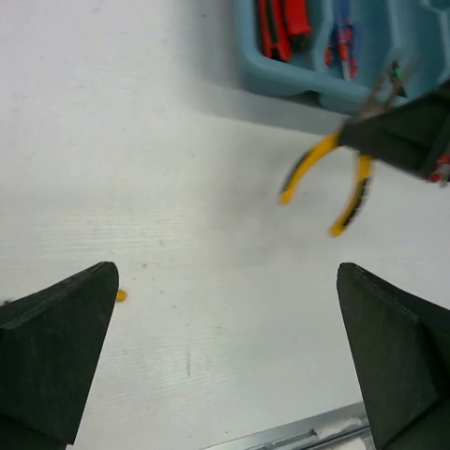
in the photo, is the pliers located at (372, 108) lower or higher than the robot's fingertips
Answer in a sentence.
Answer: In the photo, the pliers located at (372, 108) appears higher than the robot's fingertips.
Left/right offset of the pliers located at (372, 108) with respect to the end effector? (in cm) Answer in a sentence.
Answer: To line the gripper up with the pliers located at (372, 108), it needs to move 12.3 centimeters to the right.
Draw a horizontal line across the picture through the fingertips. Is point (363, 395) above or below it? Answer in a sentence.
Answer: Point (363, 395) appears below the fingertips in the picture.
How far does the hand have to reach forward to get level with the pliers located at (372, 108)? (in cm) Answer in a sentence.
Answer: The along-axis distance from the fingertips to the pliers located at (372, 108) works out to 20.7 centimeters.
